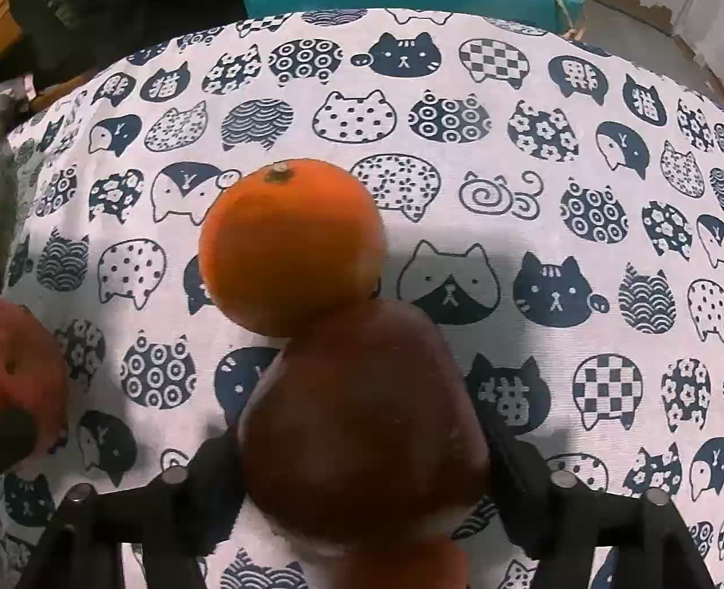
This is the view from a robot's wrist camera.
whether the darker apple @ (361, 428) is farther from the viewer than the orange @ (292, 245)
No
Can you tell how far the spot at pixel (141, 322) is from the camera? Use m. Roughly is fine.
0.14 m.
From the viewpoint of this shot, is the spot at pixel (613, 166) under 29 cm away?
Yes
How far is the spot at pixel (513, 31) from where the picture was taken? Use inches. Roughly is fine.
The camera is 6 in from the spot at pixel (513, 31).
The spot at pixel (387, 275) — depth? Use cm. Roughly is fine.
The depth is 15 cm.
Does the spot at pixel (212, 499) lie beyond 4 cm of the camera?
Yes
